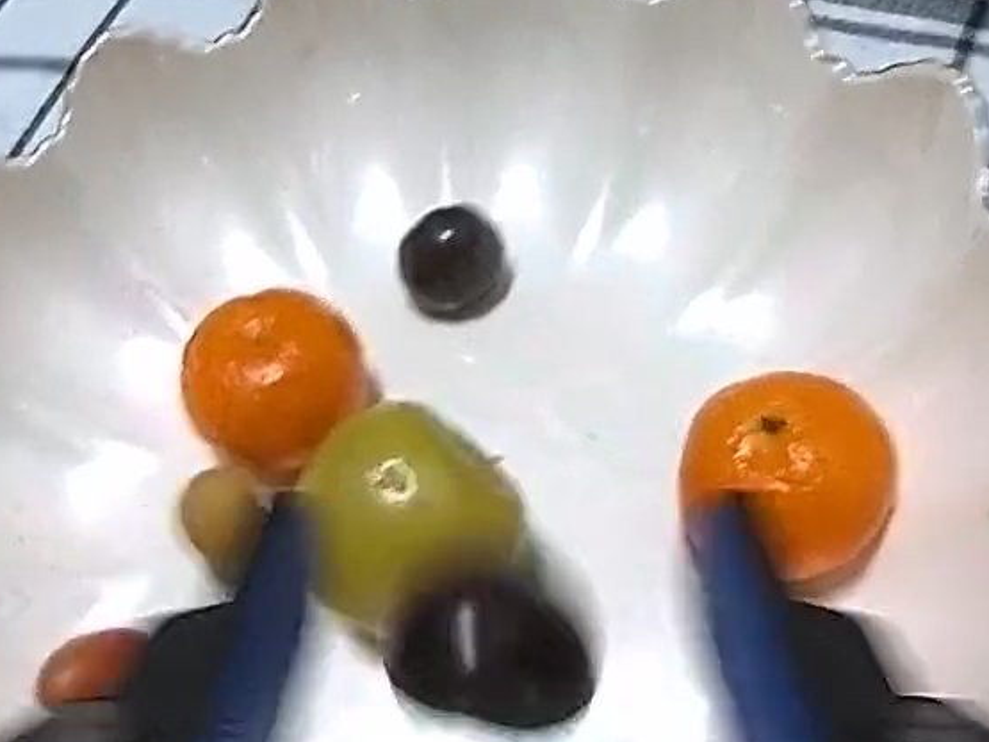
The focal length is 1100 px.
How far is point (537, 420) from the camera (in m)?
0.26
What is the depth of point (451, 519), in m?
0.20
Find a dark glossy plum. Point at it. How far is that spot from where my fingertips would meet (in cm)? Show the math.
Where the fingertips would meet: at (517, 525), depth ≈ 12.9 cm
Dark glossy plum: at (455, 261), depth ≈ 27.6 cm
Ahead = object depth − fingertip depth = 27.6 − 12.9 = 14.7 cm
Right of the fingertips ≈ -1.4 cm
Down from the fingertips ≈ -2.7 cm
Straight-line distance = √(ahead² + right² + down²) = √(14.7² + (-1.4)² + (-2.7)²) = 15.0 cm
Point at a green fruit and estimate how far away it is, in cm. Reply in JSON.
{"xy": [405, 503], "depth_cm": 20.3}
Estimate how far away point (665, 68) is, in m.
0.29
